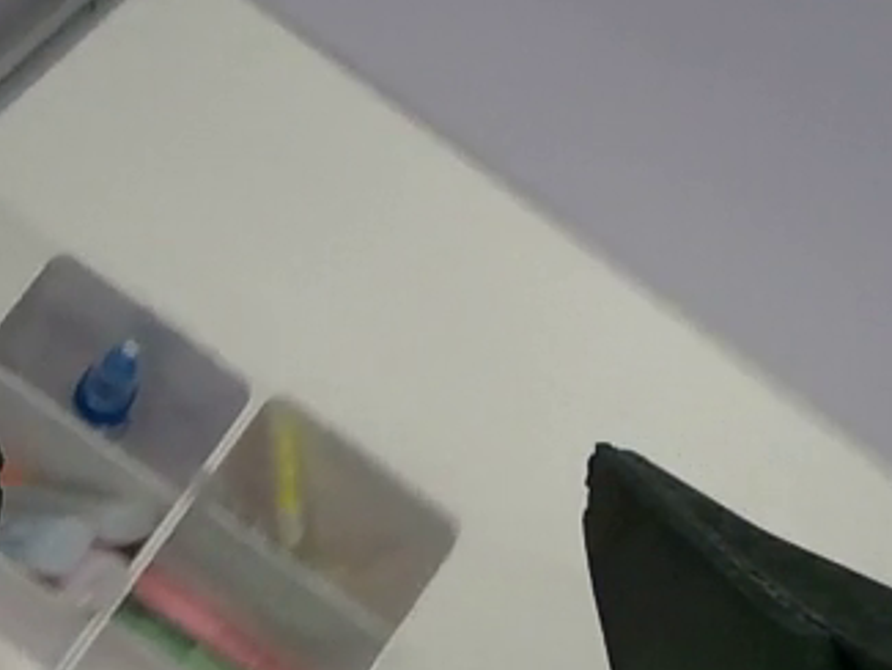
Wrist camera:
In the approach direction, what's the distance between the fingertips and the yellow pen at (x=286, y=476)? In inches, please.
About 5.9 inches.

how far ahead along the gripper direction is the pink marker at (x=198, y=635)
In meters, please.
About 0.116 meters.

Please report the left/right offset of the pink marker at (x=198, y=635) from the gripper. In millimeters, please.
Left 52 millimeters.

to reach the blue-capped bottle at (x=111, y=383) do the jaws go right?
No.

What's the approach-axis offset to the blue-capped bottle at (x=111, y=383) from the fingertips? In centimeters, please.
About 15.8 centimeters.

